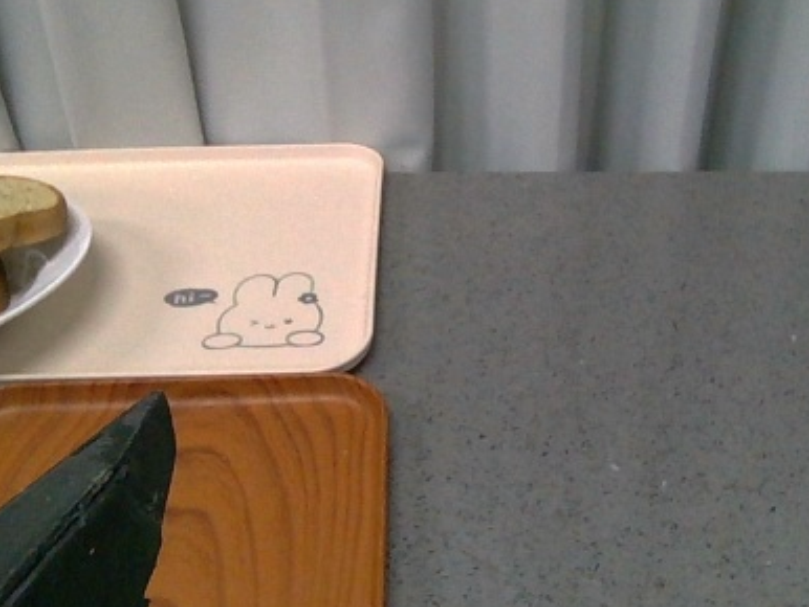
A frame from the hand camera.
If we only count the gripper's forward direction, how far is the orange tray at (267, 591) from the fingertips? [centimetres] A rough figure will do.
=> 14 centimeters
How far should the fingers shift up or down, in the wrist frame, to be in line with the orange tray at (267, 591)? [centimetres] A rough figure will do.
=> down by 23 centimeters
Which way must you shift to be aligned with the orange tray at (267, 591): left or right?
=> left
